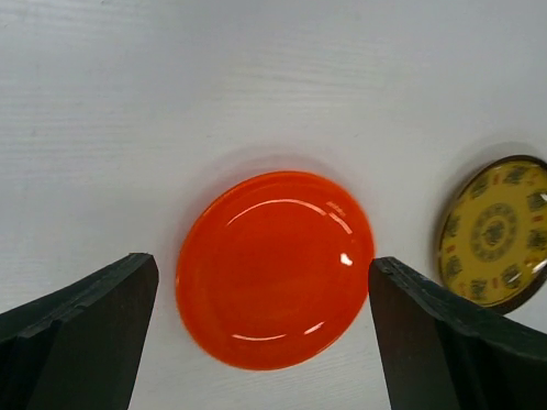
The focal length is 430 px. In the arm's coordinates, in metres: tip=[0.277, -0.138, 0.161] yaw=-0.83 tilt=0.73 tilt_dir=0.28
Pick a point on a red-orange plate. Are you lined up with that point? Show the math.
Red-orange plate: pixel (275, 259)
Going straight down, the gripper lands at: (185, 190)
Gap right in the image ≈ 0.060 m
Gap up in the image ≈ -0.053 m
Image right, in the arm's axes = (cos(yaw), sin(yaw)) = (cos(-0.83), sin(-0.83)) = (0.675, -0.738)
Image up, in the arm's axes = (-sin(yaw), cos(yaw)) = (0.738, 0.675)
Move = gap right × image right + gap up × image up = 0.060 × (0.675, -0.738) + (-0.053) × (0.738, 0.675) = (0.001, -0.080) m
Goal = tip + move = (0.277, -0.138) + (0.001, -0.080) = (0.278, -0.218) m
Distance to move = √(0.001² + (-0.080)²) = 0.080 m
Lined up (within 0.02 m)? 0.080 ≥ 0.02, so no
